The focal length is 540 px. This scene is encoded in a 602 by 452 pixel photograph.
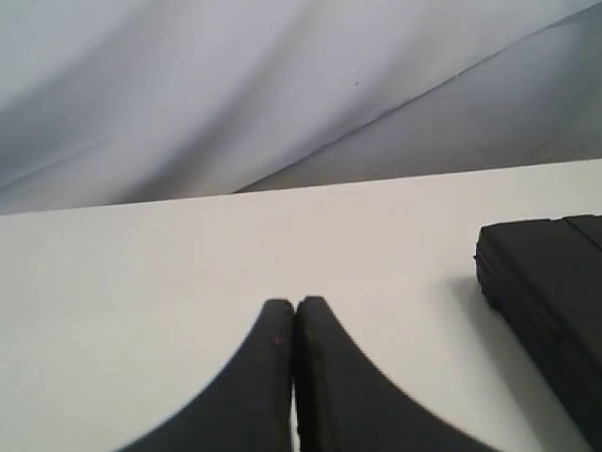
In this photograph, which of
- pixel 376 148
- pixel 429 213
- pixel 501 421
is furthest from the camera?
pixel 376 148

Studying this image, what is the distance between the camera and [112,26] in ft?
2.794

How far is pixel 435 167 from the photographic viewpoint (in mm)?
1037

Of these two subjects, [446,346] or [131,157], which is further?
[131,157]

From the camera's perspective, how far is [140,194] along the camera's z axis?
0.990 m

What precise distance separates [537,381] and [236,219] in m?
0.367

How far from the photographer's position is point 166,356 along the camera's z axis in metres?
0.432

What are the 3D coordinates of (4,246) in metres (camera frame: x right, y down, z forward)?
(-0.340, 0.023, 0.619)

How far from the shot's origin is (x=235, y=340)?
0.443 meters

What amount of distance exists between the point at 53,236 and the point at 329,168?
1.729ft

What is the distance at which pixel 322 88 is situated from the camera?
93.2 cm

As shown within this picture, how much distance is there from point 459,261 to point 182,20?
0.601 meters

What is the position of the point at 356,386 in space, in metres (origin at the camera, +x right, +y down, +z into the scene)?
(0.008, 0.023, 0.080)

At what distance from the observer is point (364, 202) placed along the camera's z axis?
0.652 metres

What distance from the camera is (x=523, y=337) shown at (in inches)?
15.77

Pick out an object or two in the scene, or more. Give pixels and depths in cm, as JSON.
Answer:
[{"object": "case", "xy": [570, 305], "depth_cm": 35.8}]

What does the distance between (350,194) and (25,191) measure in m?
0.623

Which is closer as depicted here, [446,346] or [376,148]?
[446,346]
